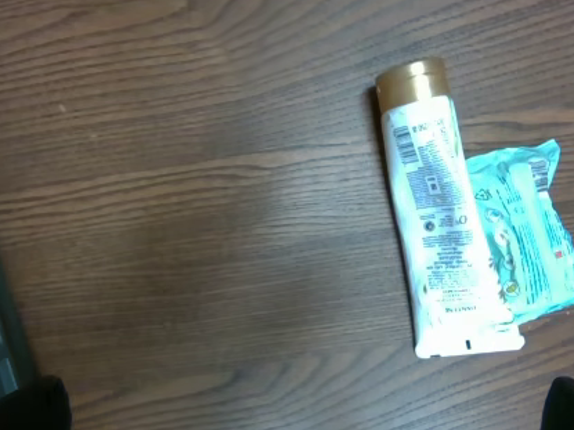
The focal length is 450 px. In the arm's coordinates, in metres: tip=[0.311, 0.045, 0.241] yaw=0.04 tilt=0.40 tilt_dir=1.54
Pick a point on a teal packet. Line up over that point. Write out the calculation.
Teal packet: at (537, 262)
Where the gripper would land: (287, 269)
Gap right in the picture: about 0.177 m
Gap up in the picture: about 0.009 m
Picture right, in the arm's axes = (cos(yaw), sin(yaw)) = (cos(0.04), sin(0.04)) = (0.999, 0.040)
Picture up, in the arm's axes = (-sin(yaw), cos(yaw)) = (-0.040, 0.999)
Move = gap right * picture right + gap up * picture up = 0.177 * (0.999, 0.040) + 0.009 * (-0.040, 0.999) = (0.176, 0.016) m
Target = tip + move = (0.311, 0.045) + (0.176, 0.016) = (0.487, 0.061) m
Distance to move = sqrt(0.176^2 + 0.016^2) = 0.177 m
Already lined up (within 0.02 m)? 0.177 >= 0.02, so no
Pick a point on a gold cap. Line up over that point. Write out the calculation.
Gold cap: at (411, 82)
Where the gripper would land: (287, 269)
Gap right in the picture: about 0.080 m
Gap up in the picture: about 0.128 m
Picture right, in the arm's axes = (cos(yaw), sin(yaw)) = (cos(0.04), sin(0.04)) = (0.999, 0.040)
Picture up, in the arm's axes = (-sin(yaw), cos(yaw)) = (-0.040, 0.999)
Move = gap right * picture right + gap up * picture up = 0.080 * (0.999, 0.040) + 0.128 * (-0.040, 0.999) = (0.075, 0.131) m
Target = tip + move = (0.311, 0.045) + (0.075, 0.131) = (0.386, 0.176) m
Distance to move = sqrt(0.075^2 + 0.131^2) = 0.151 m
Already lined up (within 0.02 m)? 0.151 >= 0.02, so no
